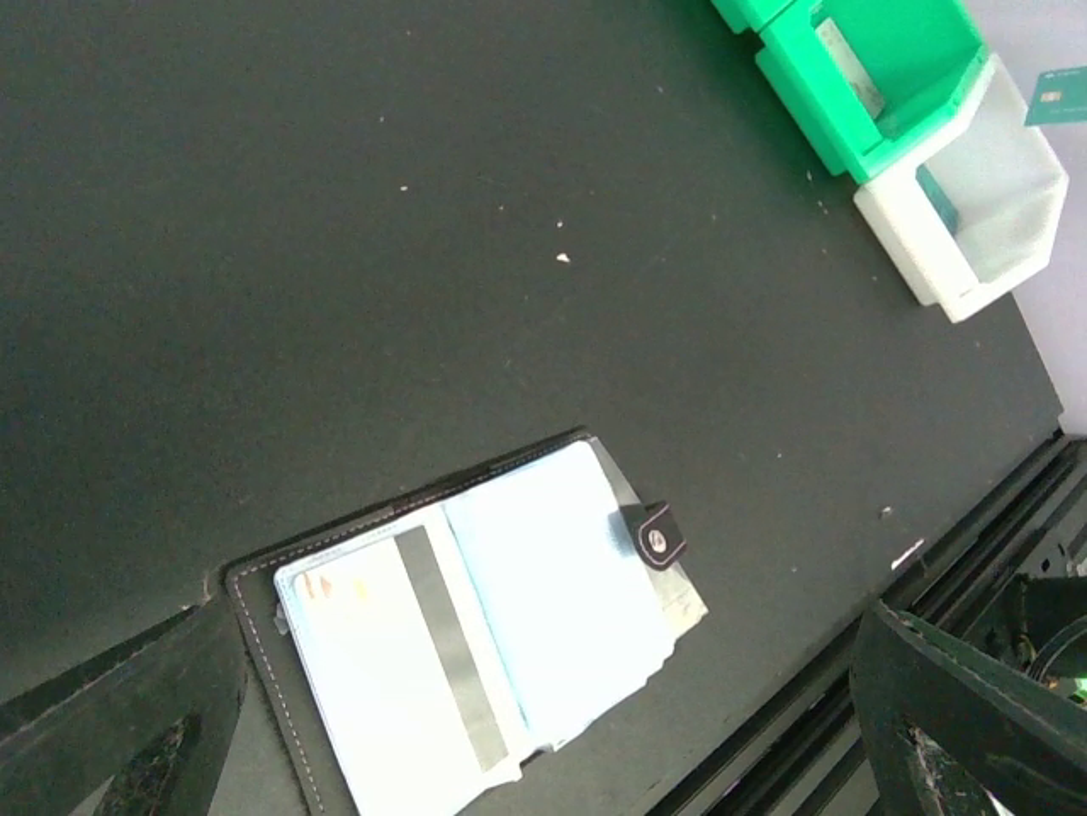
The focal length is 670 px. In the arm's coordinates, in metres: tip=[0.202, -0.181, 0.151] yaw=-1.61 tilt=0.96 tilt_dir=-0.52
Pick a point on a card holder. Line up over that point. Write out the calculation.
Card holder: pixel (250, 587)
Where the gripper would land: (311, 653)
Offset right in the image: about -0.018 m
Offset up in the image: about 0.019 m
Image right, in the arm's axes = (cos(yaw), sin(yaw)) = (cos(-1.61), sin(-1.61)) = (-0.039, -0.999)
Image up, in the arm's axes = (-sin(yaw), cos(yaw)) = (0.999, -0.039)
Move = offset right * image right + offset up * image up = -0.018 * (-0.039, -0.999) + 0.019 * (0.999, -0.039) = (0.020, 0.017) m
Target = tip + move = (0.202, -0.181) + (0.020, 0.017) = (0.222, -0.164) m
Length of the move = sqrt(0.020^2 + 0.017^2) = 0.026 m
Already lined up (within 0.02 m)? 0.026 >= 0.02, so no
